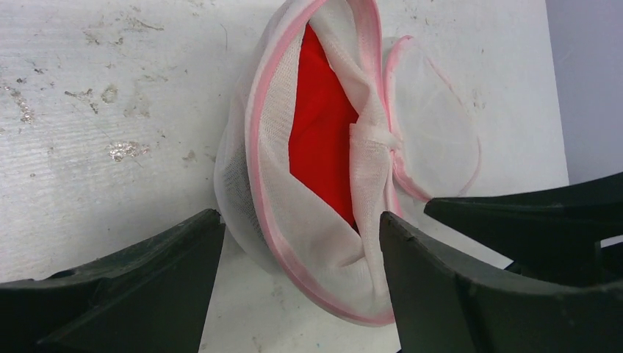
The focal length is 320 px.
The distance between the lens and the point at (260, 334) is 22.5 cm.
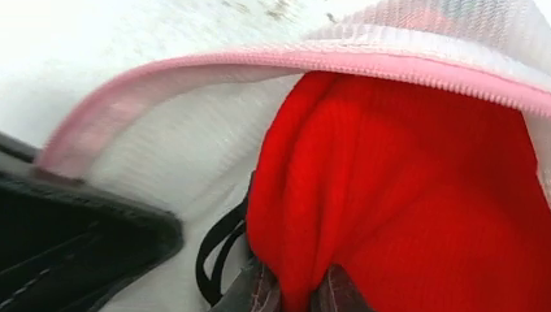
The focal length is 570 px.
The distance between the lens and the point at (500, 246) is 15.8 cm.
